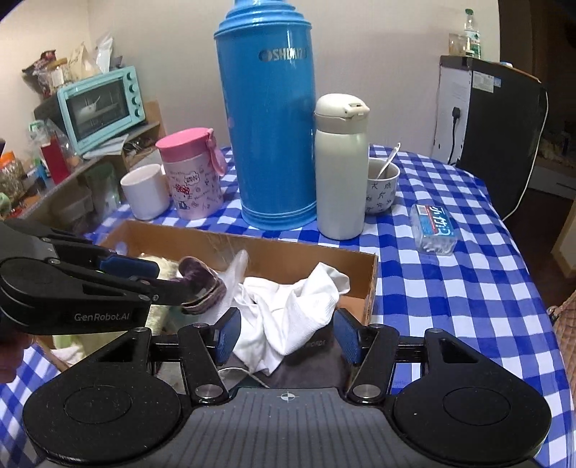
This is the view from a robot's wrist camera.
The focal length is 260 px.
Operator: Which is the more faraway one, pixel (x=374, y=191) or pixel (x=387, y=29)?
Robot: pixel (x=387, y=29)
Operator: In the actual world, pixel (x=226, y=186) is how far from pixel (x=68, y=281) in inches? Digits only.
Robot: 17.3
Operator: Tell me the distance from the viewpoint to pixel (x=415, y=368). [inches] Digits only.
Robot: 8.3
